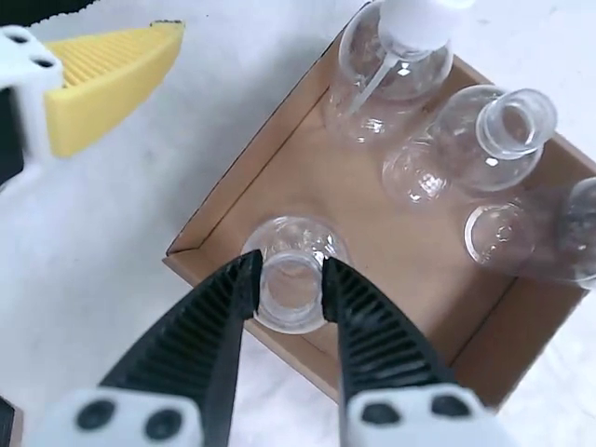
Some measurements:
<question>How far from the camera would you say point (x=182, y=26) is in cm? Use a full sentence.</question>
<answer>The distance between the lens and point (x=182, y=26) is 15.7 centimetres.</answer>
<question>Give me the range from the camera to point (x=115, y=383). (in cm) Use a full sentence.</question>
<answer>The picture puts point (x=115, y=383) at a depth of 8.2 centimetres.</answer>
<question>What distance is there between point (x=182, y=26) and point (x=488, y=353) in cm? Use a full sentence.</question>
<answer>The straight-line distance between point (x=182, y=26) and point (x=488, y=353) is 20.3 centimetres.</answer>
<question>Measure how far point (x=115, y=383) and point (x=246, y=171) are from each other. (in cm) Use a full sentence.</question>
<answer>The distance of point (x=115, y=383) from point (x=246, y=171) is about 14.0 centimetres.</answer>
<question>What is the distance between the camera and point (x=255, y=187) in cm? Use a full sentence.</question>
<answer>Point (x=255, y=187) appears at a camera distance of 23.9 centimetres.</answer>
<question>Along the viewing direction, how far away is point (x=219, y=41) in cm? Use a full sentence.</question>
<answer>Point (x=219, y=41) appears at a camera distance of 25.5 centimetres.</answer>
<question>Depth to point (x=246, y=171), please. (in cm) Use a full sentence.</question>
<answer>The camera is separated from point (x=246, y=171) by 21.0 centimetres.</answer>
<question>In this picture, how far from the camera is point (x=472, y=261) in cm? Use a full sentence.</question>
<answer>Point (x=472, y=261) has a depth from the camera of 23.8 centimetres.</answer>
